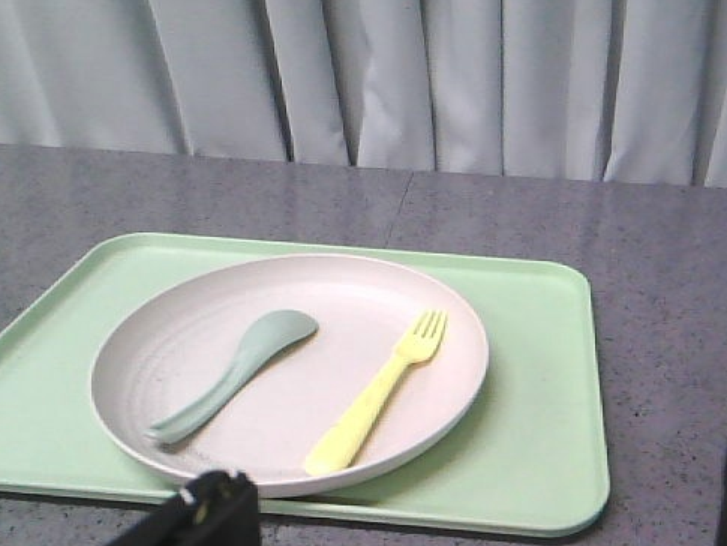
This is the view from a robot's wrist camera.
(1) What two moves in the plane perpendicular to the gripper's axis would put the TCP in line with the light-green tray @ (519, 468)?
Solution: right by 2.3 cm, then down by 14.8 cm
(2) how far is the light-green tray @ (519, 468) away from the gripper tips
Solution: roughly 29.0 cm
